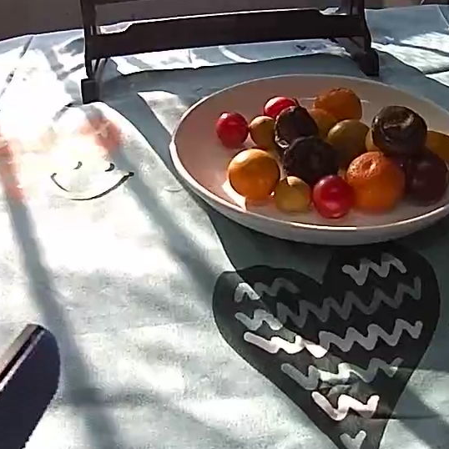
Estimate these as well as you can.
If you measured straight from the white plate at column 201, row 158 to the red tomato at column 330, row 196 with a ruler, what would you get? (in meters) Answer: 0.124 m
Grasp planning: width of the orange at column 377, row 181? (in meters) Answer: 0.039 m
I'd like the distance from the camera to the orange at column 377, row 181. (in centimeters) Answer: 36.3 cm
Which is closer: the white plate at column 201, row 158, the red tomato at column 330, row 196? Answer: The red tomato
